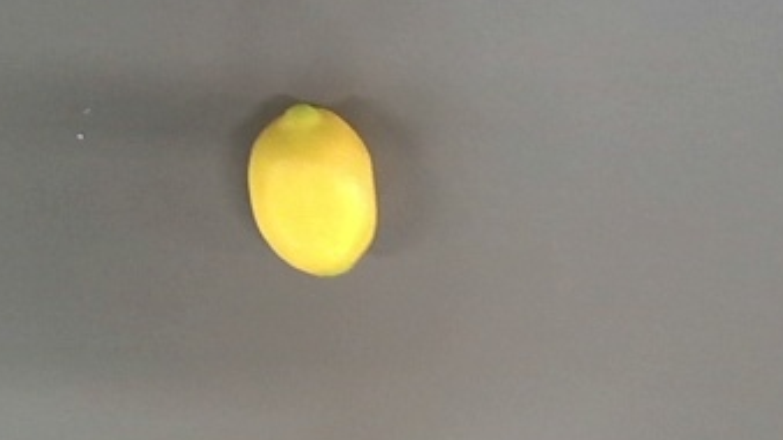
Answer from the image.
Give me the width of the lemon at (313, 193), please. Around 6.3 cm, I'd say.
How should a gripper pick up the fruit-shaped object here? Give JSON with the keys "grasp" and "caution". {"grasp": "close the fingers on opposite long sides, across its narrower width", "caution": "use gentle, even pressure, since its rounded shape could roll or slip"}
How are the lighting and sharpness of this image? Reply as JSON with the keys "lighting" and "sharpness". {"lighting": "fairly even, with soft shadows", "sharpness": "slightly soft, with little fine detail"}
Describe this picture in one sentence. A single yellow lemon, possibly an artificial one, lies on a plain grey surface.
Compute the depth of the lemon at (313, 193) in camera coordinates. Maybe 42.9 cm.
